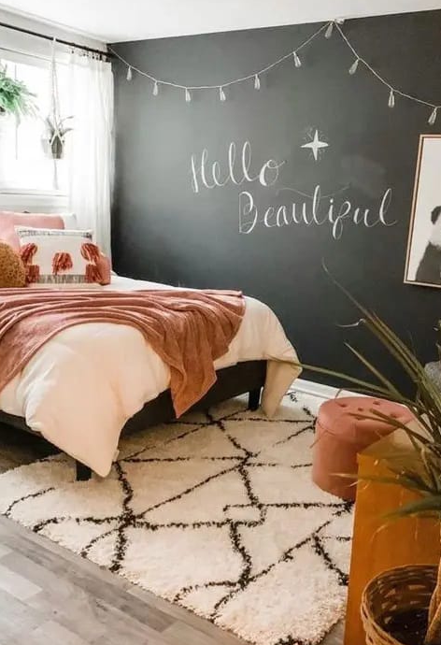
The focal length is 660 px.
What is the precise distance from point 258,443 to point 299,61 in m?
2.46

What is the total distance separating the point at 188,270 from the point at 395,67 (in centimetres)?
202

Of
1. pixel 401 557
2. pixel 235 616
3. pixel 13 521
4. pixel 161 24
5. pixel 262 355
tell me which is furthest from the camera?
pixel 161 24

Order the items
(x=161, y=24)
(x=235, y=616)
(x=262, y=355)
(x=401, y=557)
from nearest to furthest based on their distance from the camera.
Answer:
(x=401, y=557) < (x=235, y=616) < (x=262, y=355) < (x=161, y=24)

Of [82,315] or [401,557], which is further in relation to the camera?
[82,315]

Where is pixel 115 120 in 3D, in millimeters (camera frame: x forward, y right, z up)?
(5211, -832, 1601)

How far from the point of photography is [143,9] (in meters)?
4.11

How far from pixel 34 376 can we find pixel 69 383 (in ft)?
0.60

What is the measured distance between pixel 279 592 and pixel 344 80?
309cm

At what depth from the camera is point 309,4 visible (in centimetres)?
377

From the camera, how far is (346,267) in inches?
166

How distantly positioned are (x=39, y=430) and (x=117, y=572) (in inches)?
27.2

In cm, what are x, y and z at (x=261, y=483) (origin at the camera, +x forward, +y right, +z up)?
(291, 18, -71)

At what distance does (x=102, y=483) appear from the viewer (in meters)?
2.81

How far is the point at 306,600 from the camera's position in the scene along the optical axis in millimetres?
2107

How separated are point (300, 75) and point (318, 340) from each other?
1.72m

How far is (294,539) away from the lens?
8.08 feet

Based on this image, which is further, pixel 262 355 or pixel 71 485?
pixel 262 355

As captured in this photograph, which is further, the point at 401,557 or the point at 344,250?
the point at 344,250

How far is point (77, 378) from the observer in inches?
105

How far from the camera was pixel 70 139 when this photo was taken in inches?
196

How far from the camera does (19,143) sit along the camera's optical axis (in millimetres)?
4751

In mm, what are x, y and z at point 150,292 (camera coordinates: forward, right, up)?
(3621, -382, 167)
